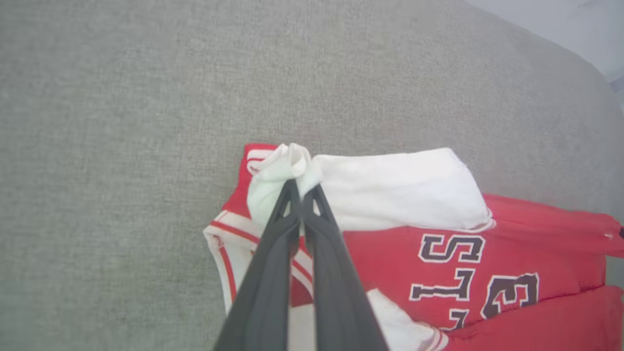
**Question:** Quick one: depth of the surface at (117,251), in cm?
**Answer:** 13.7 centimeters

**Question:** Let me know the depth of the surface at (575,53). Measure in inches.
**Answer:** 16.2 inches

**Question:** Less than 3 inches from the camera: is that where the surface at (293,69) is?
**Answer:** no

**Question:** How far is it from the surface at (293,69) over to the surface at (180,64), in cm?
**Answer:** 8.9 centimeters

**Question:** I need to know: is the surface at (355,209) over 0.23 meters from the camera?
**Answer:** no

